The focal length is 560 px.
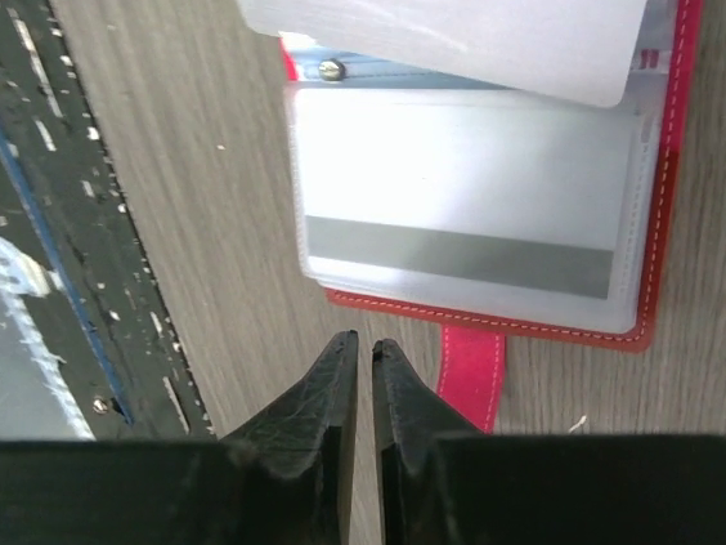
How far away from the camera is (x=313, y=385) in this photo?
10.6 centimetres

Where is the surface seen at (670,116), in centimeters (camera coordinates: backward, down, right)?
(-12.4, -3.5, 7.0)

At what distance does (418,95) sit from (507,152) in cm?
2.6

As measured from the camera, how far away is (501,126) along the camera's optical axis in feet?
0.43

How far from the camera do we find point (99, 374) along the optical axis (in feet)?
0.99

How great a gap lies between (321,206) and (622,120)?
0.08 metres

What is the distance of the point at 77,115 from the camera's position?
216mm

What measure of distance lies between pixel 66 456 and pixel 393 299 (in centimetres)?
14.9

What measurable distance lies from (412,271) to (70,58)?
151 millimetres

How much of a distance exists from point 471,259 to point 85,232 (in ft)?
0.61

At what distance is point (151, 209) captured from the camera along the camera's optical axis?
0.734 ft

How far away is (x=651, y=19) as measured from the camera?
11.2 centimetres

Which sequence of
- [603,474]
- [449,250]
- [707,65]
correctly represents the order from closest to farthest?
1. [603,474]
2. [707,65]
3. [449,250]

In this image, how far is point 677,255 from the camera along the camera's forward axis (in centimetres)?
14.0

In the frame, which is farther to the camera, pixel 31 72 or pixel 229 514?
pixel 31 72

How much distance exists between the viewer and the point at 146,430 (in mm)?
316

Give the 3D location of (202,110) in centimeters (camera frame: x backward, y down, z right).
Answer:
(-18.7, -5.4, -5.3)

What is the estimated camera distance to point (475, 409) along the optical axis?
0.18 metres

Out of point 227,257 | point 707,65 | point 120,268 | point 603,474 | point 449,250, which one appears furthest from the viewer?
point 120,268

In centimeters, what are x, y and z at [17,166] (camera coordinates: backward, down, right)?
(-24.9, -4.7, -15.3)

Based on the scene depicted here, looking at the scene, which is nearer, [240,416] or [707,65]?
[707,65]

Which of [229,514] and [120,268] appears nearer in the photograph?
[229,514]

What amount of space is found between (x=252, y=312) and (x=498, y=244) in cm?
11.8
